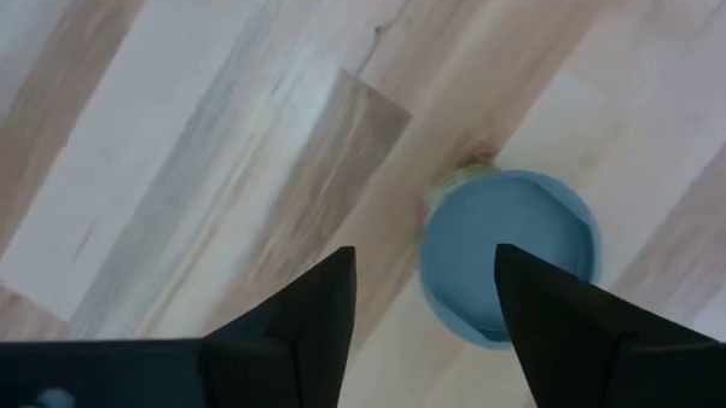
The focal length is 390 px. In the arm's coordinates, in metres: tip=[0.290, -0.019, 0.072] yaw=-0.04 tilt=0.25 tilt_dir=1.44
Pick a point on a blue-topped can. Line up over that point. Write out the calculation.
Blue-topped can: at (477, 237)
Spot straight below the gripper: (416, 241)
Gap right in the image ≈ 0.023 m
Gap up in the image ≈ 0.001 m
Image right, in the arm's axes = (cos(yaw), sin(yaw)) = (cos(-0.04), sin(-0.04)) = (0.999, -0.040)
Image up, in the arm's axes = (-sin(yaw), cos(yaw)) = (0.040, 0.999)
Move = gap right × image right + gap up × image up = 0.023 × (0.999, -0.040) + 0.001 × (0.040, 0.999) = (0.023, 0.000) m
New position = tip + move = (0.290, -0.019) + (0.023, 0.000) = (0.313, -0.019) m
Length of the move = √(0.023² + 0.000²) = 0.023 m
Lined up already (within 0.02 m)? 0.023 ≥ 0.02, so no
